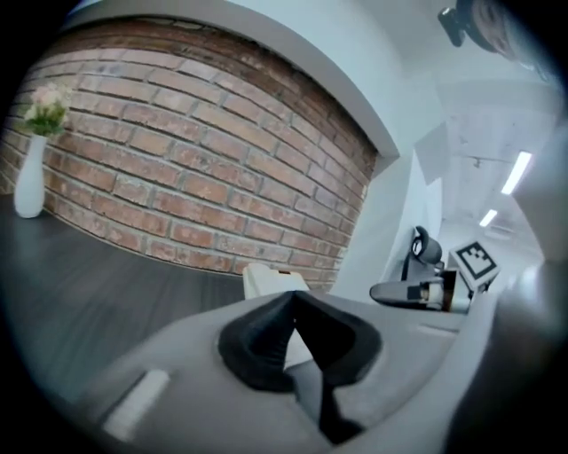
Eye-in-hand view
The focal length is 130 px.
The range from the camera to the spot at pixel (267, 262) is 43.7 centimetres.
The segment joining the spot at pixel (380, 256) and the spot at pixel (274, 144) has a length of 58.7 centimetres.
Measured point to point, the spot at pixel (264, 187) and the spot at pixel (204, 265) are 28.6 centimetres apart.
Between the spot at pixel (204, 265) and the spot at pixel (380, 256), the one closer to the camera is the spot at pixel (204, 265).
